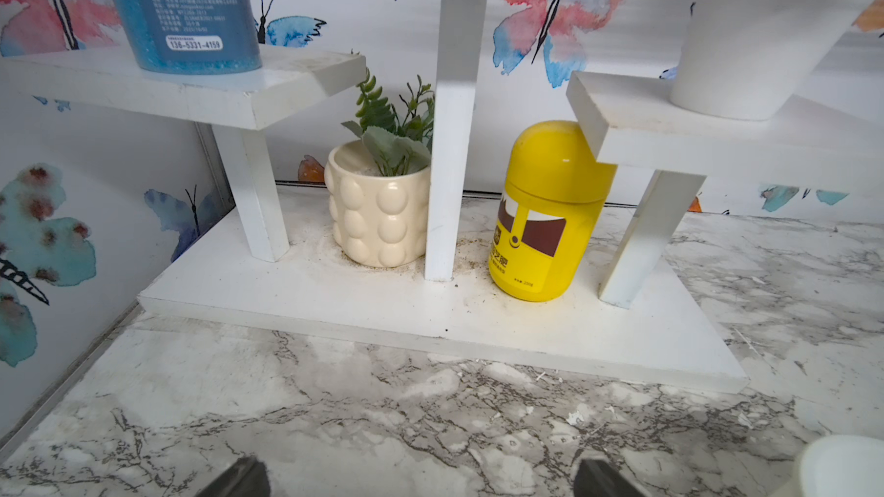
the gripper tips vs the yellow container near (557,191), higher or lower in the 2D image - lower
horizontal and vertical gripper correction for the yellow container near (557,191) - right by 3.6 inches / up by 1.7 inches
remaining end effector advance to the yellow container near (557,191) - 6.2 inches
